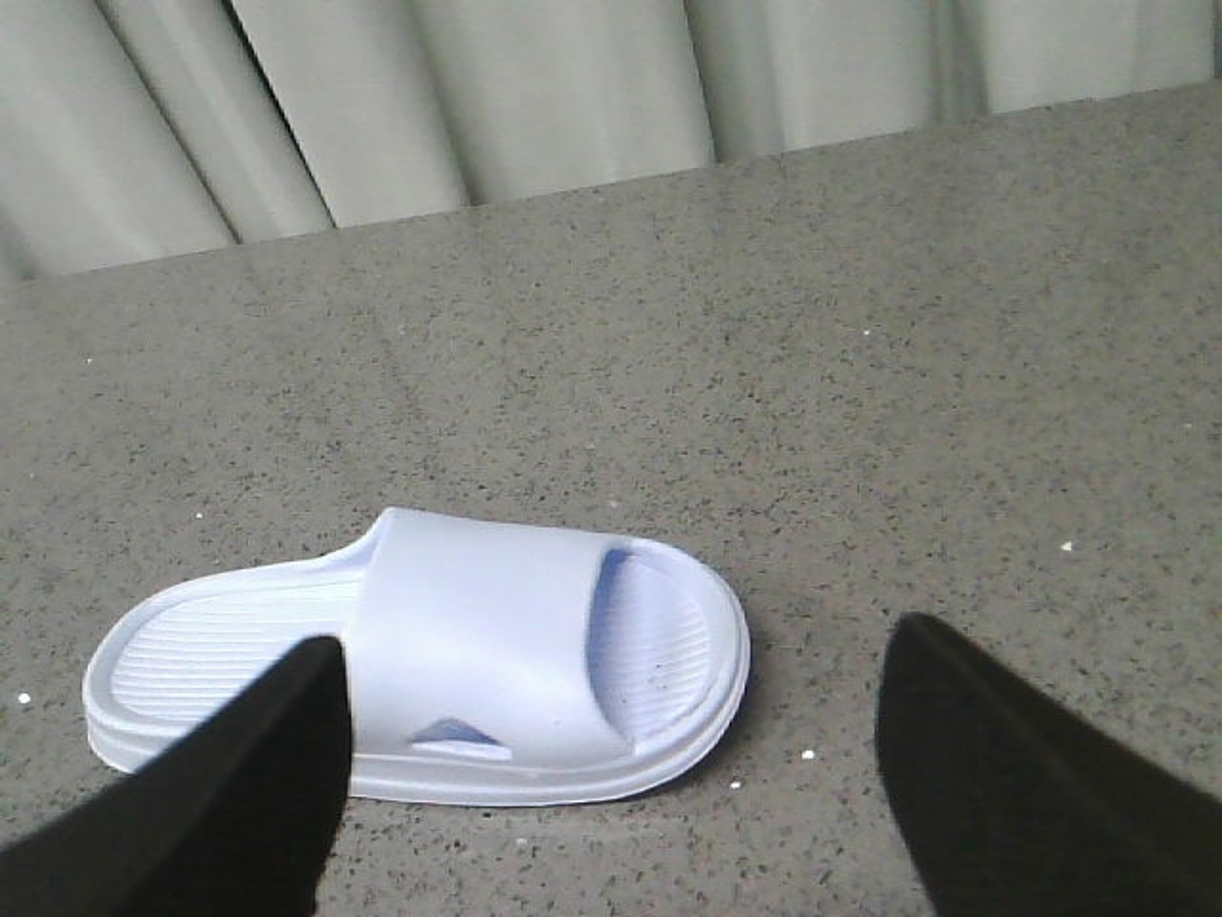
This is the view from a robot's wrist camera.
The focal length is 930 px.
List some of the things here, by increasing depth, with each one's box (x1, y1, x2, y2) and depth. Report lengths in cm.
1. white slipper: [84, 508, 748, 806], 28.4 cm
2. white curtain: [0, 0, 1216, 281], 61.1 cm

